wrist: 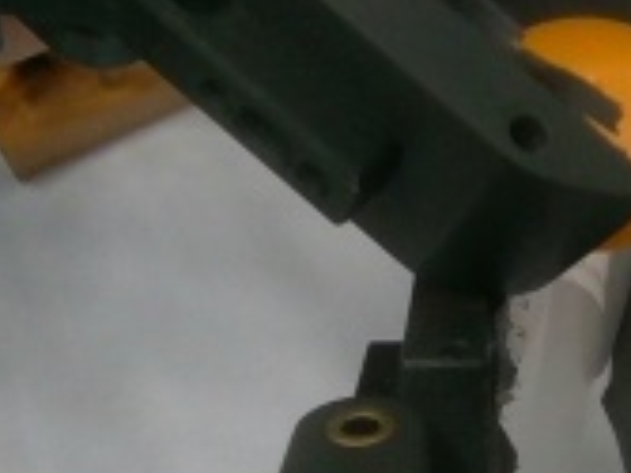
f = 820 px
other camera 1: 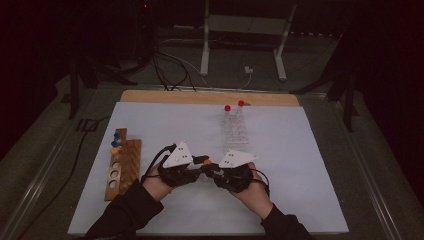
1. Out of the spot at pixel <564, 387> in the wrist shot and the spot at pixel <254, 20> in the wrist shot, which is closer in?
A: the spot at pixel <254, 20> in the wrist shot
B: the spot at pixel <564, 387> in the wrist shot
A
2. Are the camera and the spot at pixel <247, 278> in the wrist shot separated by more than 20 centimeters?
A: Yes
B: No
A
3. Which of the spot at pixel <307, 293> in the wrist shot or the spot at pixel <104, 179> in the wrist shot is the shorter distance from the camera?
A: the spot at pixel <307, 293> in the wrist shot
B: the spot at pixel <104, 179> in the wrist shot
A
